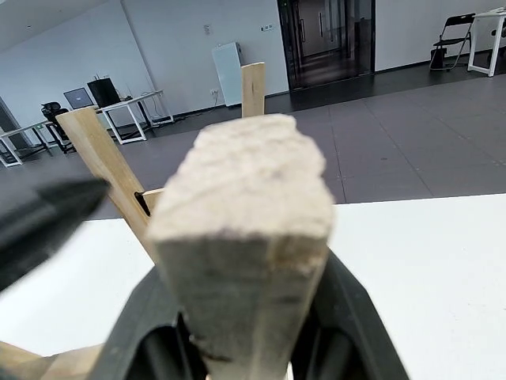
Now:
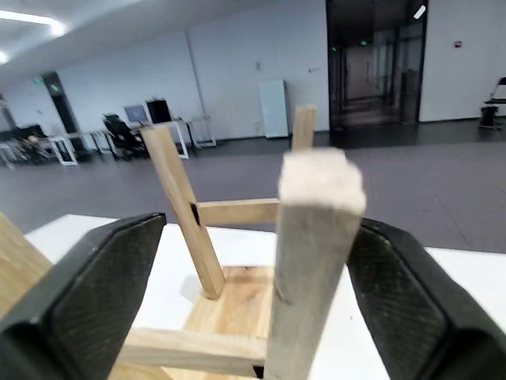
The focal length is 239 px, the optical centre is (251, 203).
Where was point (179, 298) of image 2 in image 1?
hidden
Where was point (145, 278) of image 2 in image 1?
on the gripper
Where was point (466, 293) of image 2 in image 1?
on the gripper
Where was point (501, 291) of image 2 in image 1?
[465, 235]
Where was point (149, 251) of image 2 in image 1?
on the gripper
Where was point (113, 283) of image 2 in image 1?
on the gripper
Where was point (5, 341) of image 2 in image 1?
on the gripper
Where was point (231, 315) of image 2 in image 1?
hidden
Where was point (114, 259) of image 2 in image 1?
on the gripper
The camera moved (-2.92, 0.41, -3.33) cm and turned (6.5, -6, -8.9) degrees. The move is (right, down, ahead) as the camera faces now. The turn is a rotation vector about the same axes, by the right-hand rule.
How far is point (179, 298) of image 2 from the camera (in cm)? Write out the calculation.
Match in image 1: hidden, so can't triangulate
Depth by eye ≈ 35.2 cm
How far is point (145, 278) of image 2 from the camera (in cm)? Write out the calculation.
Match in image 1: it moves with the camera, so can't triangulate
Depth by eye ≈ 8.4 cm
